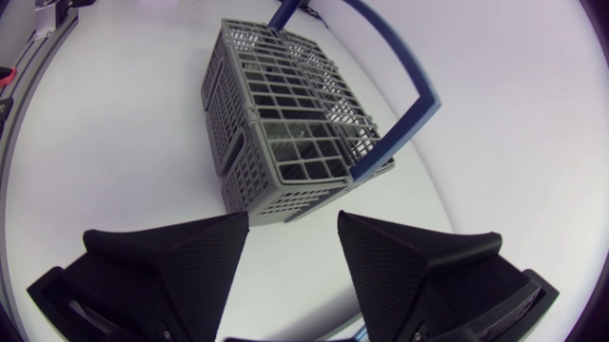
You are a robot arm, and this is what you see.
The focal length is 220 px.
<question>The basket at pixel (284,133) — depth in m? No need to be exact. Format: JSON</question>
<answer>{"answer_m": 0.16}</answer>
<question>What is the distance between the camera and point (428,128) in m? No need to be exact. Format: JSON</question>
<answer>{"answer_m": 0.56}</answer>
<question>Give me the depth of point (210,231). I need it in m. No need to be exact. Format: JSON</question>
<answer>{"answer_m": 0.07}</answer>
